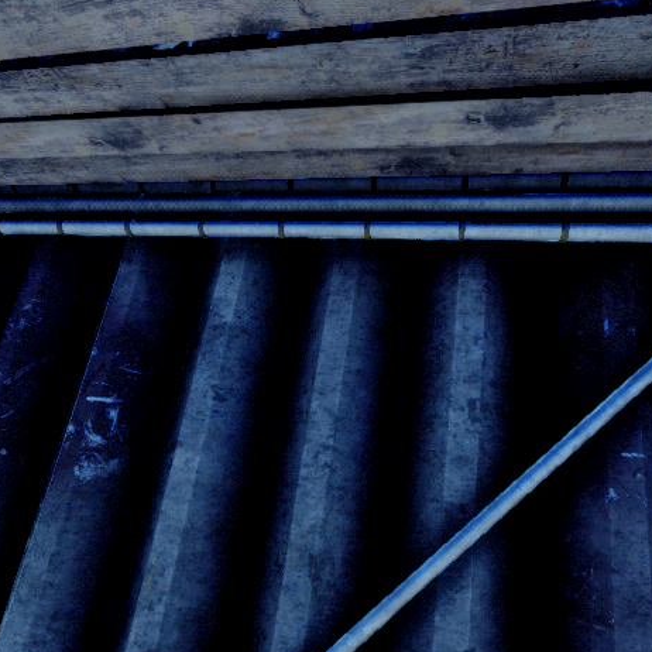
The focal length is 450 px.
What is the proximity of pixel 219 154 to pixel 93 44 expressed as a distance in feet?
1.56

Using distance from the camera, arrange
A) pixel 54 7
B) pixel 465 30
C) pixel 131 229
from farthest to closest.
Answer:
pixel 131 229, pixel 54 7, pixel 465 30

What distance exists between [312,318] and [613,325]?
3.65 feet

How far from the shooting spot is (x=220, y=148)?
168 centimetres

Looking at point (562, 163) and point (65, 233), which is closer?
point (562, 163)

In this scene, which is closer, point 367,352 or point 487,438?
point 487,438

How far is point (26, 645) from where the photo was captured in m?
1.60

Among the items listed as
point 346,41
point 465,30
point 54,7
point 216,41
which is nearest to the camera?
point 465,30

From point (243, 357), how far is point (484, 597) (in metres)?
1.22

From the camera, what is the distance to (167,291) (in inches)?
84.2

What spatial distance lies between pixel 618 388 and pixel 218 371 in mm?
1427

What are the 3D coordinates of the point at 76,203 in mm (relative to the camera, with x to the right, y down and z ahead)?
(-1115, -544, 2158)

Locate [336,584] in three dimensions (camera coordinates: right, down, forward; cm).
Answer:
(4, 87, 147)

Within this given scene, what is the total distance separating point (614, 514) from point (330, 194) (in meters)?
1.67

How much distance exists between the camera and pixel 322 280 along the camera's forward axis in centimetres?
191

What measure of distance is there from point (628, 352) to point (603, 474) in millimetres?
423

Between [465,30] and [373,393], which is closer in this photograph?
[465,30]

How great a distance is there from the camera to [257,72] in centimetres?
137

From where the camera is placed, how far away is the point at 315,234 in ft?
5.92

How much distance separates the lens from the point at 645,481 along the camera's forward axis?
131 cm

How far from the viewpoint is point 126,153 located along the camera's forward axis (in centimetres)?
180

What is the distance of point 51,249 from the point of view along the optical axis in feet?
7.49

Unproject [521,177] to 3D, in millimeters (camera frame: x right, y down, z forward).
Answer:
(725, -545, 1652)
